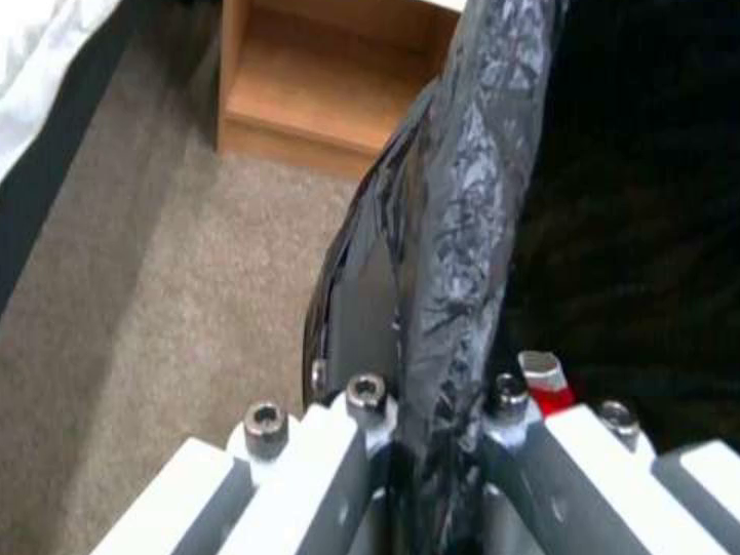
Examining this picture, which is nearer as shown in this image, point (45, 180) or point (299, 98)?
point (45, 180)

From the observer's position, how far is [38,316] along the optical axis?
0.597m

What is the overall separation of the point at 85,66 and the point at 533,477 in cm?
50.8

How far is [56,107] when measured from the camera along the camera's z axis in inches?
15.91

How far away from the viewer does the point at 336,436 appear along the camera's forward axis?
0.087 m

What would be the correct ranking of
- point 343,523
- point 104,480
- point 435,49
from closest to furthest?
point 343,523, point 104,480, point 435,49

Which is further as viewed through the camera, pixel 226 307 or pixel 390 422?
pixel 226 307

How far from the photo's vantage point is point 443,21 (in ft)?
3.001

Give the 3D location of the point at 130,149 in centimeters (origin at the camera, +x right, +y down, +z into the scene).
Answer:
(-38.1, -15.3, 78.0)

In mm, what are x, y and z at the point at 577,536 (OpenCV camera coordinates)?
(33, 31, 80)

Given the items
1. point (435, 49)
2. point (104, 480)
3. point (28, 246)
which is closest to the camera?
point (28, 246)

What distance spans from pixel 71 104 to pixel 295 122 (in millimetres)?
419

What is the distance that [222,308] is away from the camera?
2.233ft

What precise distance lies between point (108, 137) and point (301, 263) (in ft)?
1.136

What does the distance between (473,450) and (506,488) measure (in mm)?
11

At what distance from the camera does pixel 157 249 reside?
27.45 inches

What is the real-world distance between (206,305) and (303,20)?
528 mm

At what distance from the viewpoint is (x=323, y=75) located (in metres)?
0.912

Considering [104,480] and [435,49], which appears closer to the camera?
[104,480]

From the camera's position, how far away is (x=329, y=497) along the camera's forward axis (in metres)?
0.078

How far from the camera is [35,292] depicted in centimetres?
61.1

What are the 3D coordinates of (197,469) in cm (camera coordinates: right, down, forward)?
(-2.8, 2.3, 8.0)

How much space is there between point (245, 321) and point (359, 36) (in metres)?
0.551
